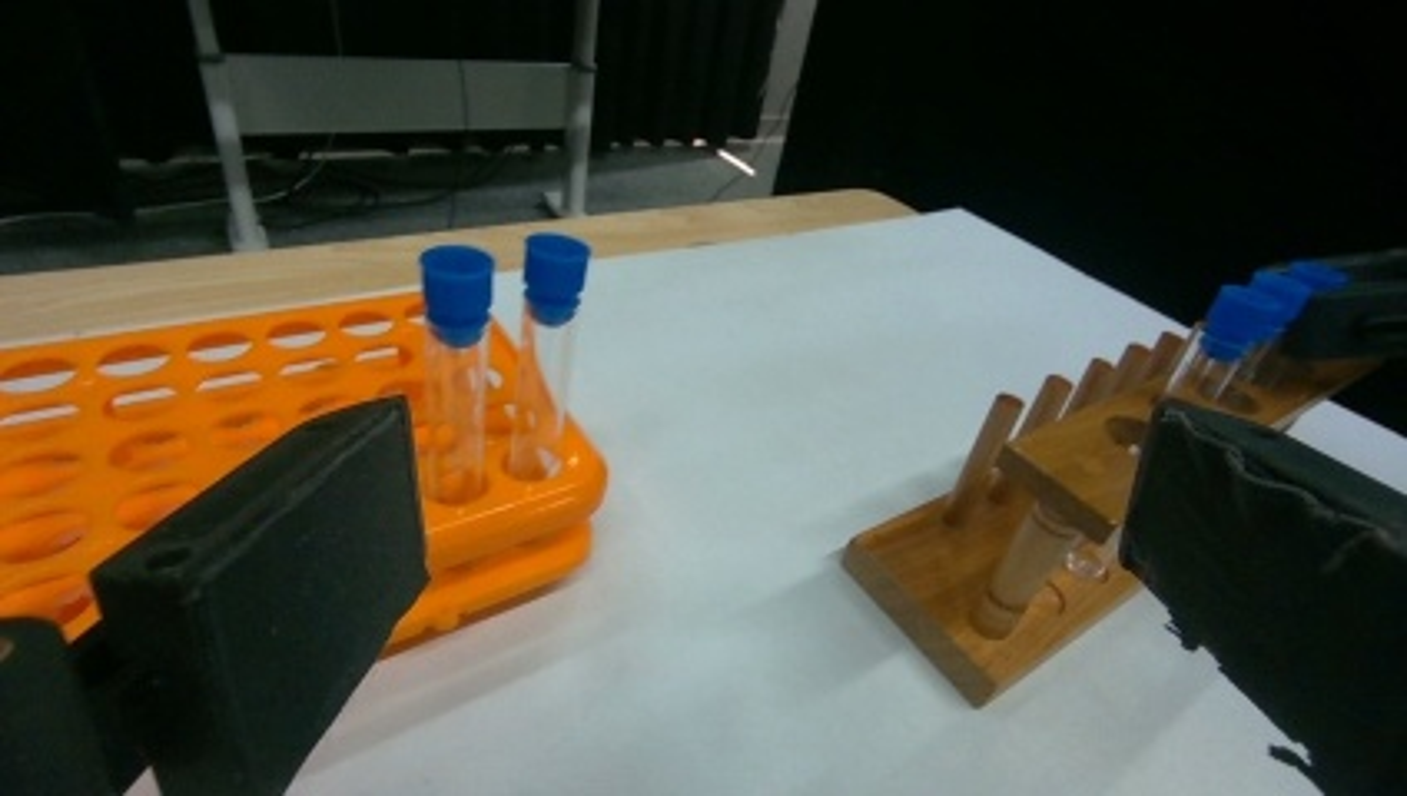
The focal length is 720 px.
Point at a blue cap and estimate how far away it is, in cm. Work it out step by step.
Position in the image: (456, 266)
Opposite edges: (457, 247), (457, 346)
Size in the image = 346 − 247 = 99 px
True size ≈ 2.3 cm
Depth = focal length × true size ÷ size in the image = 720 × 2.3 ÷ 99 = 16.7 cm
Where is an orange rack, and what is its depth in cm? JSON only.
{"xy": [137, 409], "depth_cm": 20.5}
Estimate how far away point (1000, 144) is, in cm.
116.9
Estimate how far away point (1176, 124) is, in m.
0.906
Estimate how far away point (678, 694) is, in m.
0.214
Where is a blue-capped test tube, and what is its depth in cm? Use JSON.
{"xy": [559, 257], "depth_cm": 17.4}
